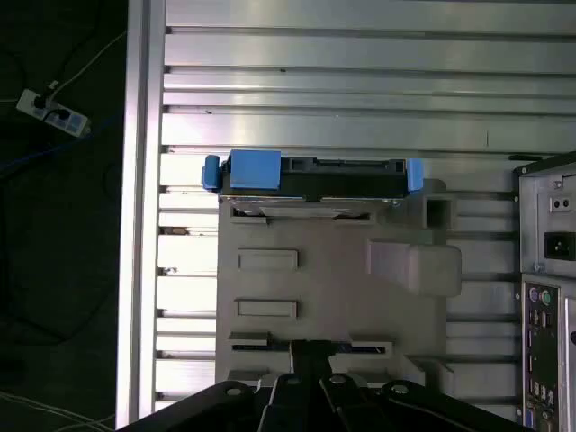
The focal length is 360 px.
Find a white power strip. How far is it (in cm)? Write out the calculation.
Pixel: (76, 125)
Opposite edges: (50, 125), (59, 104)
Span in the image = √((59 - 50)² + (125 - 104)²) = 23 px
Real span ≈ 7.4 cm
Distance = focal length × real span / span in the image = 360 × 7.4 / 23 = 115.8 cm
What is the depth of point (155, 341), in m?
0.34
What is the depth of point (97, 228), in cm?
117.1
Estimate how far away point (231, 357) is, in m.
0.33
